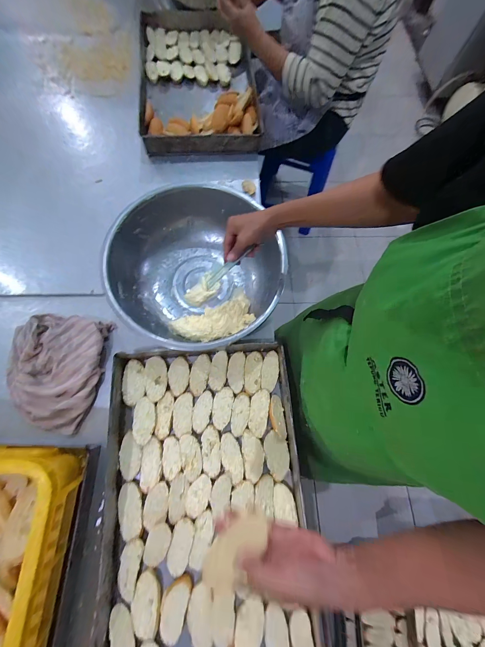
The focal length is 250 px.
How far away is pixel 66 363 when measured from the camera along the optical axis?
54.9cm

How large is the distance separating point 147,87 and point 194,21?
37.5 centimetres

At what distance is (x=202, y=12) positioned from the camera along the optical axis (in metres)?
0.91

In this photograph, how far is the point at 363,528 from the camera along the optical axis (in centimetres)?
103.9

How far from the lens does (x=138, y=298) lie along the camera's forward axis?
0.60 metres

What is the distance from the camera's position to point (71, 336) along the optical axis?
1.837 ft

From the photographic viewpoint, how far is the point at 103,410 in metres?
0.56

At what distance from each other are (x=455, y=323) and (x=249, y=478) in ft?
1.61

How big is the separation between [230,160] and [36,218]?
57.9 cm

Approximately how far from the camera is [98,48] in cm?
94.6

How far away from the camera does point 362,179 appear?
35.9 centimetres

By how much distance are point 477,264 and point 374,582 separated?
0.32 m

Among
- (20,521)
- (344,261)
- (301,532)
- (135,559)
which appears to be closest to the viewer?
(301,532)

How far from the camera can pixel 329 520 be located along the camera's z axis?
106.7 cm

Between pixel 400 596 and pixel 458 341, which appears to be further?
pixel 400 596

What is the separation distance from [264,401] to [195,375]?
166 mm

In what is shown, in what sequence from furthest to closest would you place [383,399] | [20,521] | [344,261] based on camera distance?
1. [344,261]
2. [20,521]
3. [383,399]

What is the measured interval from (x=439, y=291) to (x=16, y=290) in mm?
828

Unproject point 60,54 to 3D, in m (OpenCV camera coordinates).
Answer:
(-0.622, -0.917, 0.869)

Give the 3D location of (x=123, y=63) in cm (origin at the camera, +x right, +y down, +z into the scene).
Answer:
(-41.9, -91.6, 89.7)

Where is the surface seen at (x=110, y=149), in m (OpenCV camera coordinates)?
(-0.395, -0.522, 0.762)

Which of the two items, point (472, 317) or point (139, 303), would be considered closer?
point (472, 317)

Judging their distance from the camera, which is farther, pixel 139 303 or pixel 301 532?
pixel 139 303
